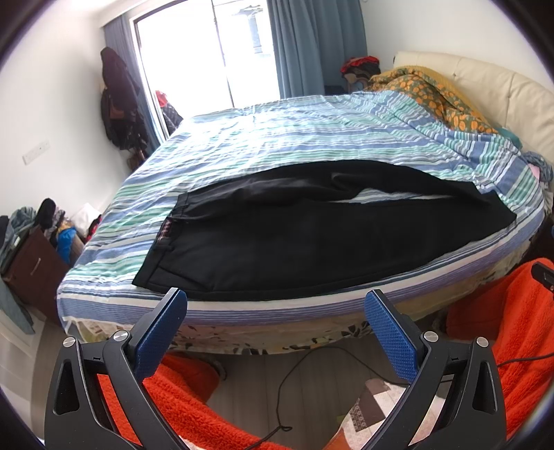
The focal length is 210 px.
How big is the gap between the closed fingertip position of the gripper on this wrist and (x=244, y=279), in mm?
194

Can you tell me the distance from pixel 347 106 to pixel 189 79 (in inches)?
95.39

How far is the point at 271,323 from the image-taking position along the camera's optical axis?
301mm

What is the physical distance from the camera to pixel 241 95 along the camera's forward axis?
2.386 metres

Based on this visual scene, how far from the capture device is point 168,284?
313 mm

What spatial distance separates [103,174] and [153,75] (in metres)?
1.710

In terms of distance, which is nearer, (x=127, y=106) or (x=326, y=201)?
(x=326, y=201)

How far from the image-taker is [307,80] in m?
1.923

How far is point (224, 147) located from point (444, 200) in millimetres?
770

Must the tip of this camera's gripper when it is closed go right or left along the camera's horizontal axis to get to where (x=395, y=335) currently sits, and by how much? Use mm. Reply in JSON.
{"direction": "right", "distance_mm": 50}

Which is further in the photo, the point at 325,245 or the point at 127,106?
the point at 127,106

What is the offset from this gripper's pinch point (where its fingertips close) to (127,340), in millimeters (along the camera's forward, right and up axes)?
(-72, -55, -7)

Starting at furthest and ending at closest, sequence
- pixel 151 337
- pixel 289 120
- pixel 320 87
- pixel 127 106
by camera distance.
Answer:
1. pixel 320 87
2. pixel 127 106
3. pixel 289 120
4. pixel 151 337

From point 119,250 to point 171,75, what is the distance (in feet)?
10.383

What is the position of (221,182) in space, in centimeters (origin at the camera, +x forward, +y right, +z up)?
(54.3, -13.9, 12.3)

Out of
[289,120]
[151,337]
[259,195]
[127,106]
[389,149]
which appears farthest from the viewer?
[127,106]

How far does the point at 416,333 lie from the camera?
0.062 metres

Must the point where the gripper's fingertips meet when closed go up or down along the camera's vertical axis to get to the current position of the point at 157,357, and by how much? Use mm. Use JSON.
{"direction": "down", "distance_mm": 19}

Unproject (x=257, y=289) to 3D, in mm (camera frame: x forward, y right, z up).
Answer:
(304, -24, -88)

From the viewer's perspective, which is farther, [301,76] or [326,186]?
[301,76]

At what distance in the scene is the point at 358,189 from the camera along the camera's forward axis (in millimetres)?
443

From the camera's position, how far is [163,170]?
69.6 cm

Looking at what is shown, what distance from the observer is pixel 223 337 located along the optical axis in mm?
330

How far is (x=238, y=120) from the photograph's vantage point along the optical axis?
1202 mm

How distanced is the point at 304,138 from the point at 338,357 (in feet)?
2.678

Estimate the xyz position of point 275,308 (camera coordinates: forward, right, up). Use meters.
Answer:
(0.295, 0.002, -0.116)

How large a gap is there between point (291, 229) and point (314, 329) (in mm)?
177
